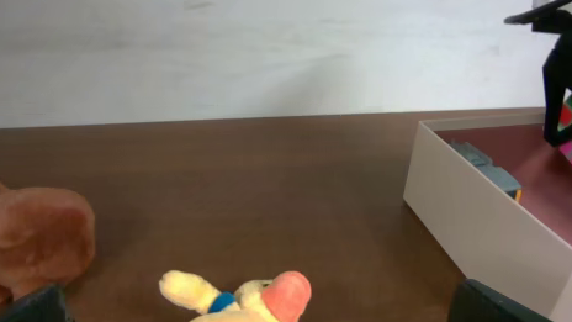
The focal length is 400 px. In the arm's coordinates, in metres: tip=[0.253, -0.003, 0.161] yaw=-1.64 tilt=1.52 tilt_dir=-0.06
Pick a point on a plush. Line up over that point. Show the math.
Plush: pixel (28, 226)
Going straight down, the gripper lands: below the picture
Gap right in the picture ≈ -0.173 m
Gap up in the picture ≈ 0.162 m
Picture right, in the arm's axes = (cos(yaw), sin(yaw)) = (cos(-1.64), sin(-1.64)) = (-0.069, -0.998)
Picture up, in the arm's axes = (-sin(yaw), cos(yaw)) = (0.998, -0.069)
Move = gap right · picture right + gap up · picture up = -0.173 · (-0.069, -0.998) + 0.162 · (0.998, -0.069) = (0.174, 0.161) m
New position = tip + move = (0.253, -0.003) + (0.174, 0.161) = (0.427, 0.158) m
Distance to move = √(0.174² + 0.161²) = 0.237 m
Already lined up (within 0.02 m)? 0.237 ≥ 0.02, so no
